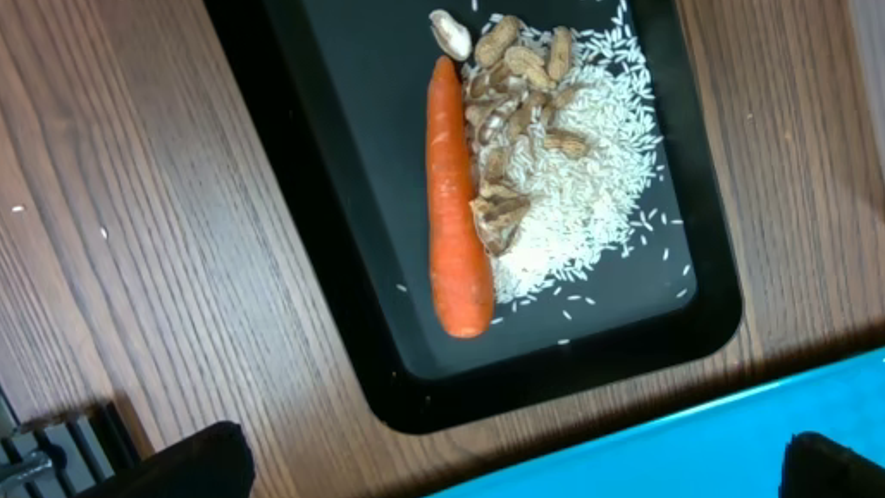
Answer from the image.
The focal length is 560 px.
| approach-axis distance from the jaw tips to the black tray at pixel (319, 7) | 22.1 centimetres |
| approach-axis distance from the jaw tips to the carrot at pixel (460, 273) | 16.6 centimetres |
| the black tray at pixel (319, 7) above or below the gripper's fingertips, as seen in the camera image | Above |
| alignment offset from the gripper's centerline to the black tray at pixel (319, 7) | 9.6 centimetres left; 6.2 centimetres up |
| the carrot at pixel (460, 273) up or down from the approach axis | Down |
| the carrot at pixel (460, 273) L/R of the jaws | Left |
